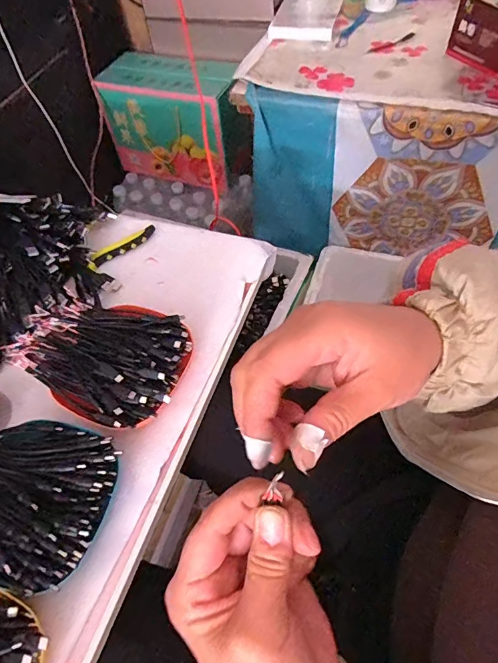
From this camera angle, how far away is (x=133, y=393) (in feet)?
1.338

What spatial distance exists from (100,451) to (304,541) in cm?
23.7

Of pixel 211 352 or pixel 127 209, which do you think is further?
pixel 127 209

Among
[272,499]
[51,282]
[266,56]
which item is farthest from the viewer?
[266,56]

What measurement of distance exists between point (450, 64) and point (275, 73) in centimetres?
30.9

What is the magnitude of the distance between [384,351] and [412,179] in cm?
66.4

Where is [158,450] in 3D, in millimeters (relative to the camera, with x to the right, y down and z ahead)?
(-89, 117, 420)

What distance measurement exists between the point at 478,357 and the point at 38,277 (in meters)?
0.488

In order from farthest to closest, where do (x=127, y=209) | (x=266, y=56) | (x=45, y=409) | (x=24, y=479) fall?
(x=127, y=209) > (x=266, y=56) > (x=45, y=409) > (x=24, y=479)

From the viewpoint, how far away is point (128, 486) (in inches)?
15.53

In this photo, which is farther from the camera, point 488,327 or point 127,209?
point 127,209

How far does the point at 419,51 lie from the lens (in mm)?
785

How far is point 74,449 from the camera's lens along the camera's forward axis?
384 mm

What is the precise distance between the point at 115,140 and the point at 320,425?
3.537 ft

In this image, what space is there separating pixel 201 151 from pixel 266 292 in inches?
14.47

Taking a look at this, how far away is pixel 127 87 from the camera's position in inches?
37.61

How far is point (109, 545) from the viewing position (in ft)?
1.202

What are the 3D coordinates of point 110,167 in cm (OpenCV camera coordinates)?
(-36.3, -43.0, 111.9)

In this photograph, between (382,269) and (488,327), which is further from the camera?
(382,269)

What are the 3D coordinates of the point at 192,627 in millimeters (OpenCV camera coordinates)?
(-27, 140, 201)

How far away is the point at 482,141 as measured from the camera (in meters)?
0.684

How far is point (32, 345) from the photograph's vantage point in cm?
45.0

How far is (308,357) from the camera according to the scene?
20.5 centimetres
